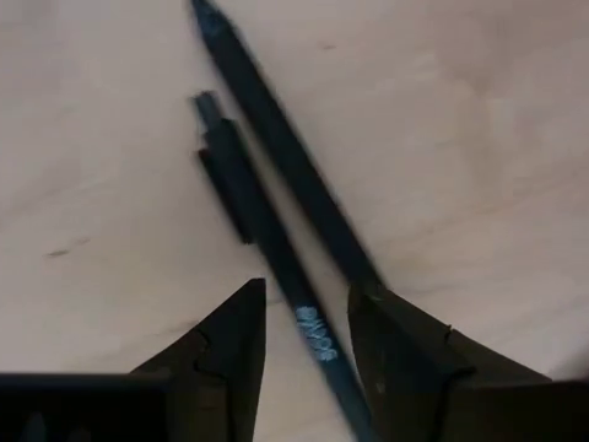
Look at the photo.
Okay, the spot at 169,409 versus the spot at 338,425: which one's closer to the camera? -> spot at 169,409
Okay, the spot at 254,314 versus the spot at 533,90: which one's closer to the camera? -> spot at 254,314
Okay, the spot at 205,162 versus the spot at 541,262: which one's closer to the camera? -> spot at 205,162
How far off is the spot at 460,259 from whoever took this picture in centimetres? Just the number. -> 12.9
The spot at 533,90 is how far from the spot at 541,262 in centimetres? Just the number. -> 5.4
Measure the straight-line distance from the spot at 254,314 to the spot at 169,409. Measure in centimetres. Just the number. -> 5.3
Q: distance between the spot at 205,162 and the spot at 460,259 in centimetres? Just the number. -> 8.4
